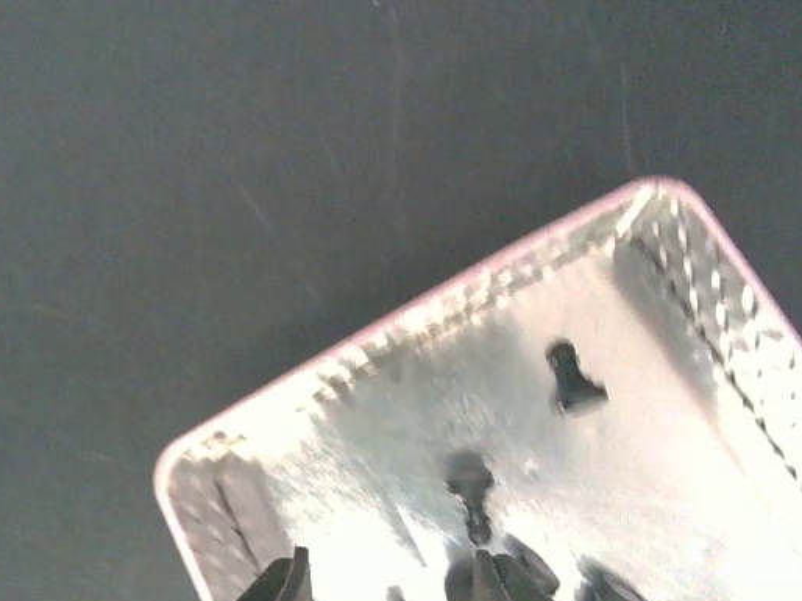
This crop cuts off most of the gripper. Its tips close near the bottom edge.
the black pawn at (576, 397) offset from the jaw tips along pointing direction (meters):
0.11
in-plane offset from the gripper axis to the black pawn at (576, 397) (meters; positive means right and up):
(0.06, -0.02)
